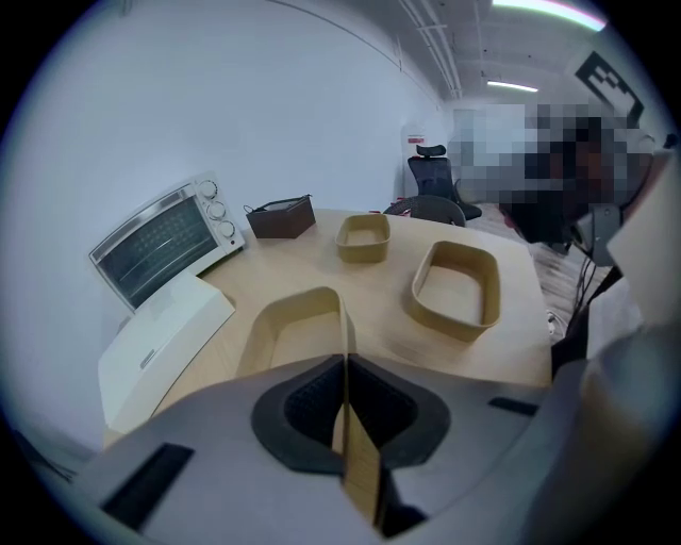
From where the picture was taken, the tan oval container seen at (289, 332) is about 17.3 centimetres away.
From where the picture was taken, pixel (350, 163) is about 105.5 centimetres away.
From where the picture was taken, pixel (391, 151) is about 142.1 centimetres away.
From where the picture was taken, pixel (446, 323) is about 16.6 centimetres away.
From where the picture was taken, pixel (405, 378) is about 7.1 centimetres away.
From where the picture was taken, pixel (441, 329) is about 17.9 centimetres away.
